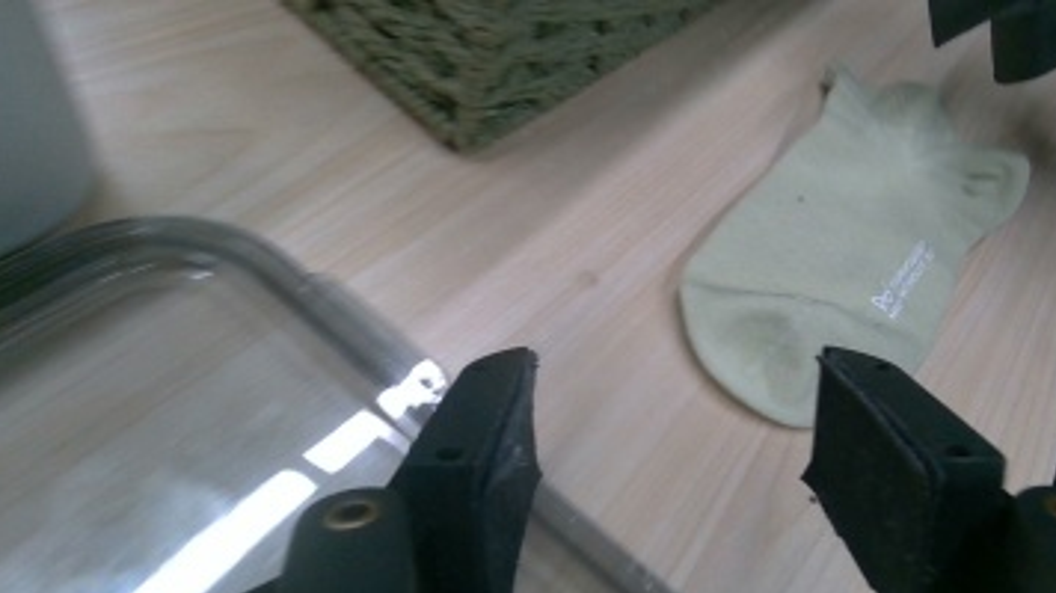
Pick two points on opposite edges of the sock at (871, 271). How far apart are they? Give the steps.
Physical size ≈ 8.0 cm
Edges: (754, 185), (940, 322)
Size in the image = √((940 - 754)² + (322 - 185)²) = 231 px
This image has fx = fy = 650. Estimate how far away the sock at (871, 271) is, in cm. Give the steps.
Depth = focal length · physical size / size in the image = 650 · 8.0 / 231 = 22.5 cm
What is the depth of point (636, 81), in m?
0.222
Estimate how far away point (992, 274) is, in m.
0.246
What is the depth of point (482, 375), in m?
0.094
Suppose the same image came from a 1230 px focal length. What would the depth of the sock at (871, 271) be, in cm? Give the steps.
Depth = focal length · physical size / size in the image = 1230 · 8.0 / 231 = 42.6 cm
